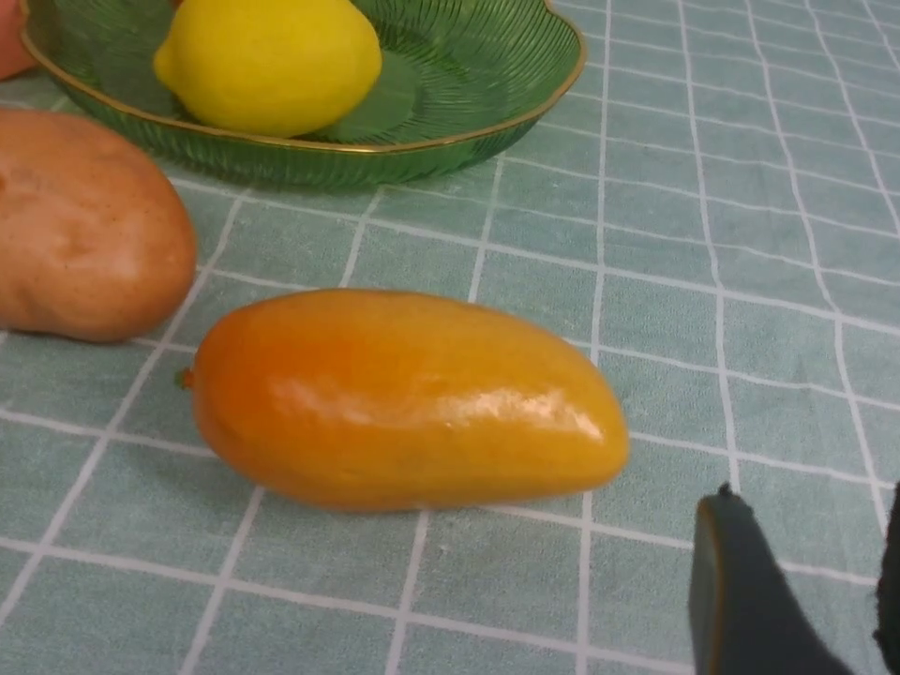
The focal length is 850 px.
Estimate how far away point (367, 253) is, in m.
0.325
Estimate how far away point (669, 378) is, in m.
0.302
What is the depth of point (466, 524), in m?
0.245
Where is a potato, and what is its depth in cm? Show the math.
Location: (31, 221)
Edge pixels: (18, 330), (50, 112)
Apparent size = √((50 - 18)² + (330 - 112)²) = 220 px
Real size ≈ 6.6 cm
Distance = focal length · real size / apparent size = 850 · 6.6 / 220 = 25.5 cm
